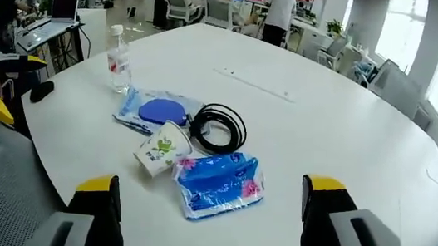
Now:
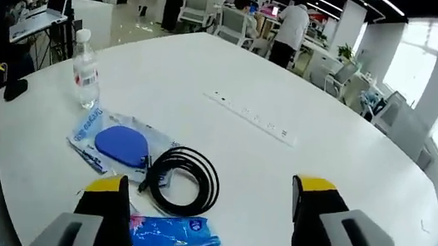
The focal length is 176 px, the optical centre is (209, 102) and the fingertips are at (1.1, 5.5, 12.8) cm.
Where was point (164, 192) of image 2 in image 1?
[207, 137]
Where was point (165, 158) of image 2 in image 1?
[202, 112]
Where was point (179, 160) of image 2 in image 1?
[212, 114]
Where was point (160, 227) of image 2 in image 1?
[210, 162]
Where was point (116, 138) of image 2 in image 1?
[157, 108]
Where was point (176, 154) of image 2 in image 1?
[208, 110]
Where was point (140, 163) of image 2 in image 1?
[180, 122]
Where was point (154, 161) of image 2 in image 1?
[193, 117]
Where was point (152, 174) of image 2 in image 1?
[194, 126]
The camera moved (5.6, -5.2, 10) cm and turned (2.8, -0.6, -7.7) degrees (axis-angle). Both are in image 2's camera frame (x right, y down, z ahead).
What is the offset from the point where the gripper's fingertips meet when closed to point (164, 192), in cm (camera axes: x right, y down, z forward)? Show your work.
In image 1: (207, 137)
Lens distortion: too large to triangulate
Estimated depth: about 24.8 cm
Right of the camera: about -7.2 cm
Down from the camera: about 14.4 cm
Offset = (right, down, depth) - fingertips = (-7.2, 14.4, 24.8) - (1.1, 5.5, 12.8) = (-8.3, 8.9, 12.0) cm
Would closing now pinch that exact spot? no
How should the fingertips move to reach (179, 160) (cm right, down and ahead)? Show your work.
In image 1: (212, 114)
Lens distortion: too large to triangulate
Estimated depth: about 27.6 cm
Right of the camera: about -5.0 cm
Down from the camera: about 9.7 cm
Offset = (right, down, depth) - fingertips = (-5.0, 9.7, 27.6) - (1.1, 5.5, 12.8) = (-6.1, 4.2, 14.8) cm
Would closing now pinch that exact spot? no
